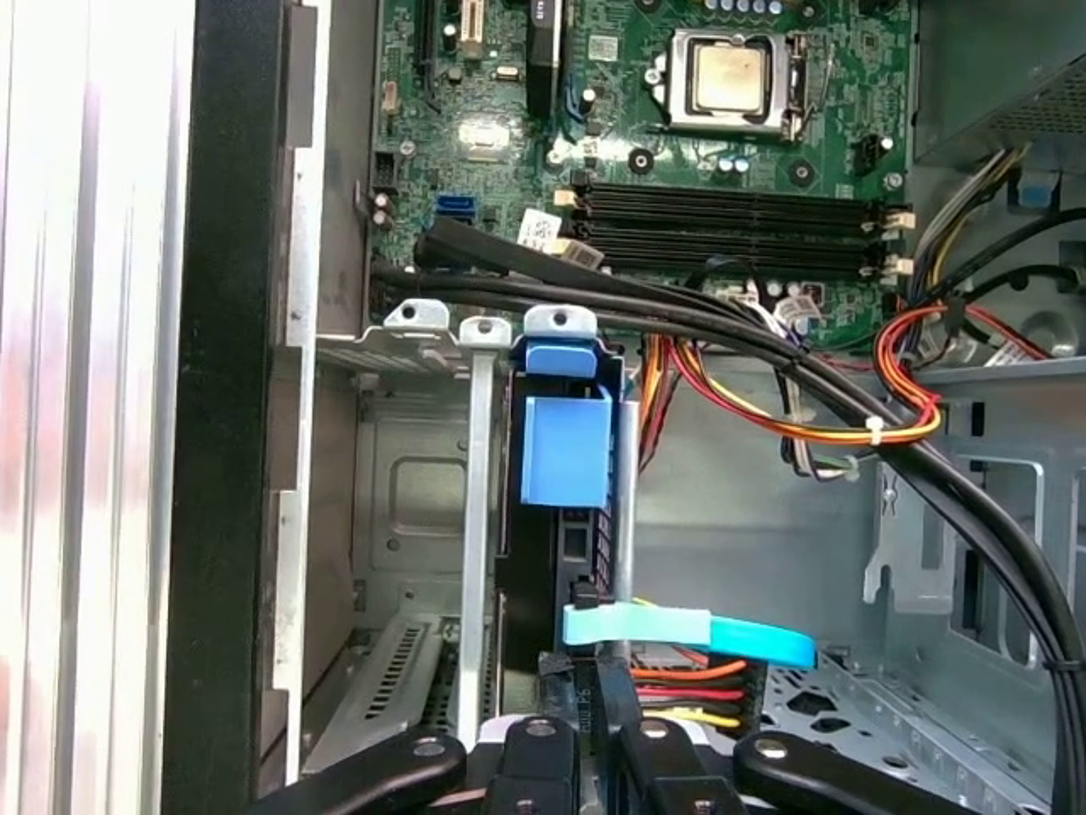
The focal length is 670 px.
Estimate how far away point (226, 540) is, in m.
0.14
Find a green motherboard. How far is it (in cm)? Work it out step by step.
Location: (459, 131)
Edge pixels: (377, 131), (906, 131)
Apparent span = 906 − 377 = 529 px
Real span ≈ 24.6 cm
Distance = focal length × real span ÷ apparent span = 670 × 24.6 ÷ 529 = 31.2 cm
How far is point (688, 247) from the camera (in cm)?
29.9
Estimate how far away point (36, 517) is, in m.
0.31
